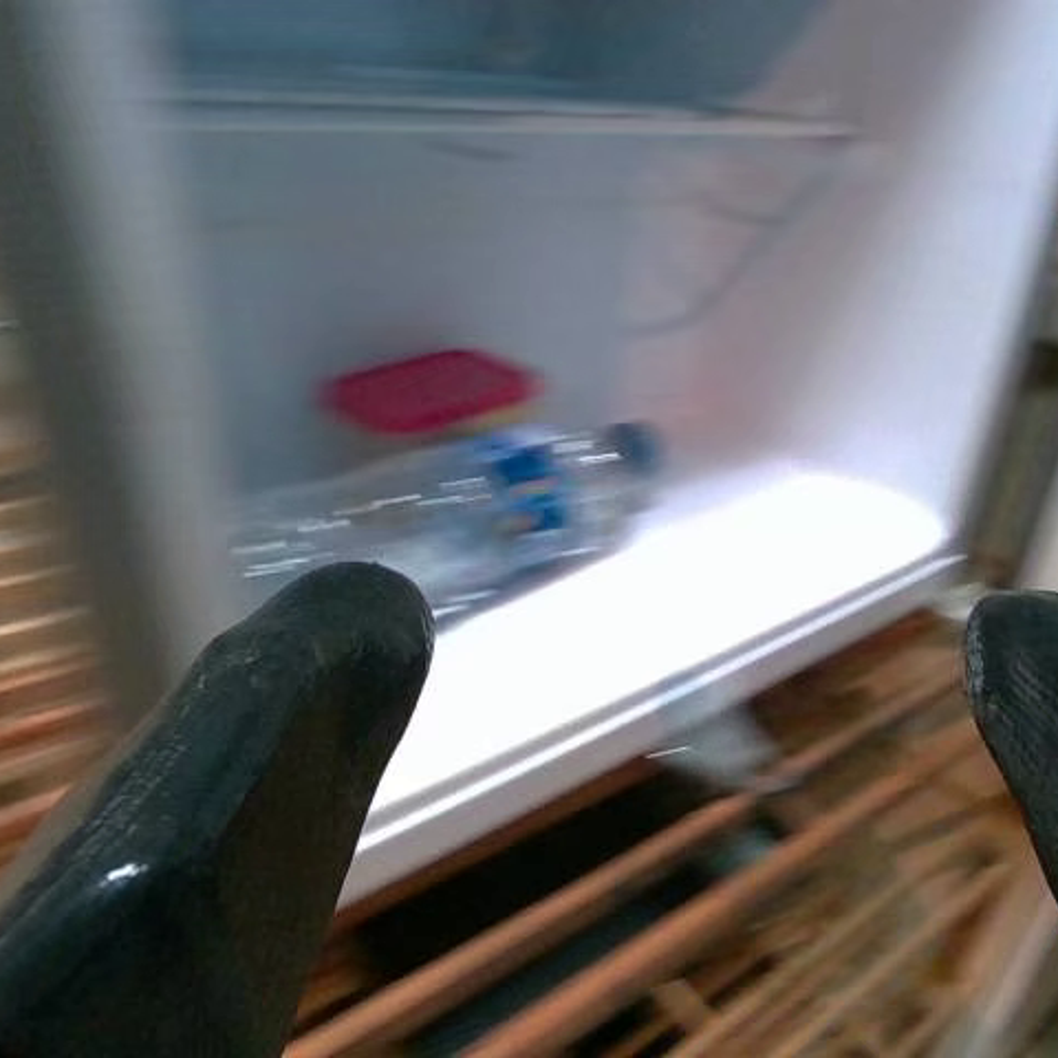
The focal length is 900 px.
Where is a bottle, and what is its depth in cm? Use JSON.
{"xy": [486, 512], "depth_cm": 35.4}
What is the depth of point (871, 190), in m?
0.443
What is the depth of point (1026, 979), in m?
0.710
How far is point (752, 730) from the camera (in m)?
0.378
